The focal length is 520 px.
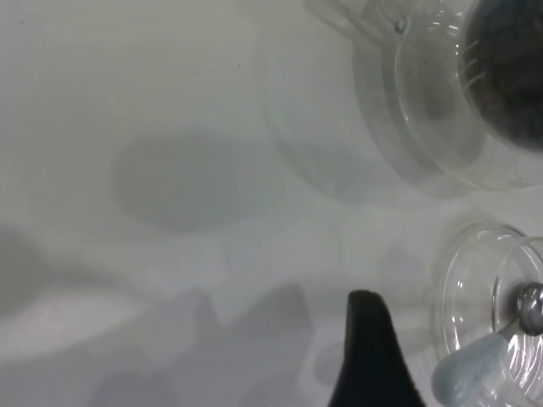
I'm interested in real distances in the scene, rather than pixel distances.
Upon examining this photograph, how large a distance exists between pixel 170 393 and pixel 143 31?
0.380 ft

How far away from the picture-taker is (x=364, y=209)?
0.710ft

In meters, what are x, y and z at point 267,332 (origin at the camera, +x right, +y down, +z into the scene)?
(-0.003, 0.043, 0.182)

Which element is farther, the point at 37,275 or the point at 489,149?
the point at 489,149

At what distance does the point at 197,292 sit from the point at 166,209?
1.13 inches

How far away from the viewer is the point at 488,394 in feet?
0.799

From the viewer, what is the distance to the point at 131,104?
16.6cm

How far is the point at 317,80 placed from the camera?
21.2cm

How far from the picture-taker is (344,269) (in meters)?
0.205

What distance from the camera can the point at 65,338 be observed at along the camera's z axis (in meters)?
0.145

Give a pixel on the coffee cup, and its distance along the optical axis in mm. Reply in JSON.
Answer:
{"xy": [474, 94], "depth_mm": 205}

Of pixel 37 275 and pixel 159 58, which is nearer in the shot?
pixel 37 275

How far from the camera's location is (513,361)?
0.843ft

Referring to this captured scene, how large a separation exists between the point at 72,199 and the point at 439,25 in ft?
0.593

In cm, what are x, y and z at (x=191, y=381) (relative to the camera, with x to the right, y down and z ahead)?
(-2.7, 5.4, 16.4)

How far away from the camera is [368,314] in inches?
4.33

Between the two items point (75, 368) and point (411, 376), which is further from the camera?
point (411, 376)

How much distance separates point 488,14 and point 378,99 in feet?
0.181
